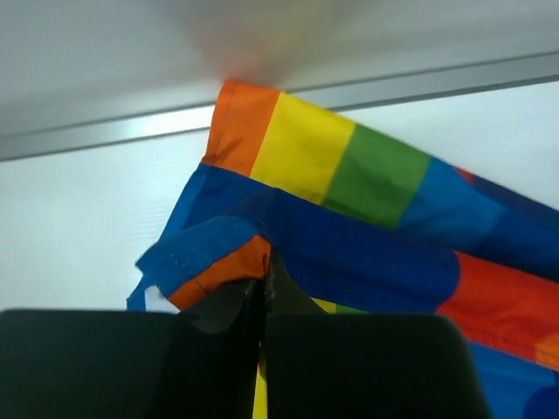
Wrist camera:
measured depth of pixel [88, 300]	30.8 cm
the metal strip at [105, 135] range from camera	31.6 cm
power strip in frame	0
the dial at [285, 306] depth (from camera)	Can't see any dial
